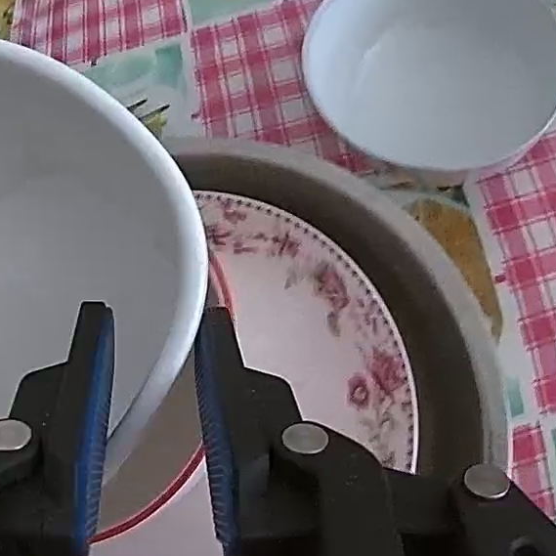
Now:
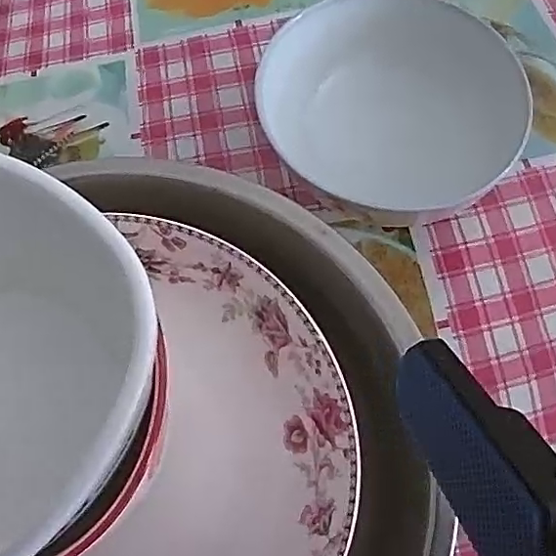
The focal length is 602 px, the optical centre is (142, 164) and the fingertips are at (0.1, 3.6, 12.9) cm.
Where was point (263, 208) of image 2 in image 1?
[315, 177]
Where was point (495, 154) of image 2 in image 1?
[538, 107]
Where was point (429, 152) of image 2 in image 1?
[476, 110]
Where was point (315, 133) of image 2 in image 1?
[364, 100]
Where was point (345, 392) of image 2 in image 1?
[400, 348]
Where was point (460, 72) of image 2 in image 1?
[500, 30]
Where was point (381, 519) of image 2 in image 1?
[439, 467]
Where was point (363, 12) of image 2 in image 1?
out of view
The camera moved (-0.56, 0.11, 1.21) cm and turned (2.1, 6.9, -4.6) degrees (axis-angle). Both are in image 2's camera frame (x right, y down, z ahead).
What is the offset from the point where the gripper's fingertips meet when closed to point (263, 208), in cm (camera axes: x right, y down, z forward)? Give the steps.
Match in image 1: (315, 177)
Lens distortion: too large to triangulate
Depth: about 19.8 cm
Right of the camera = (x - centre x) * depth / focal length = (263 - 142) * 19.8 / 602 = 4.0 cm
Down from the camera = (y - centre y) * depth / focal length = (208 - 164) * 19.8 / 602 = 1.4 cm
Offset = (right, down, depth) - fingertips = (4.0, 1.4, 19.8) - (0.1, 3.6, 12.9) = (3.9, -2.2, 6.9) cm
If I closed now, would that point be between the fingertips? no
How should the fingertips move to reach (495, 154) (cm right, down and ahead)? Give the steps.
Match in image 1: (538, 107)
Lens distortion: too large to triangulate
Depth: about 20.4 cm
Right of the camera: about 13.6 cm
Down from the camera: about -0.4 cm
Offset = (right, down, depth) - fingertips = (13.6, -0.4, 20.4) - (0.1, 3.6, 12.9) = (13.5, -4.0, 7.5) cm
If I closed now, would that point be between the fingertips? no
